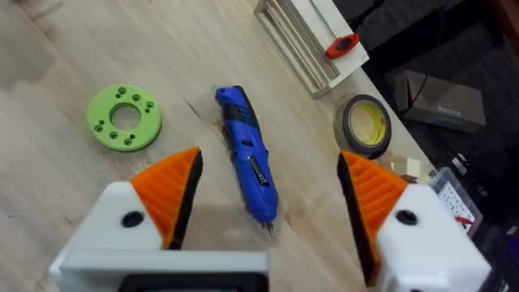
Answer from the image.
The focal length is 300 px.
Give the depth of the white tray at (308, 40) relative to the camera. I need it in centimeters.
Depth: 48.6 cm.
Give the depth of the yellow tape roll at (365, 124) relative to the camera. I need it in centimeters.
Depth: 54.7 cm.
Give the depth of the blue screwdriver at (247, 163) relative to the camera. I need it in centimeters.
Depth: 41.4 cm.
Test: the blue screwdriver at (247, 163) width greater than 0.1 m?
No.
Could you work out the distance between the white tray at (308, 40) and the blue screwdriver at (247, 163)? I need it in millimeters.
The distance is about 230 mm.
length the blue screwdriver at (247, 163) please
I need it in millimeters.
It's about 227 mm long.
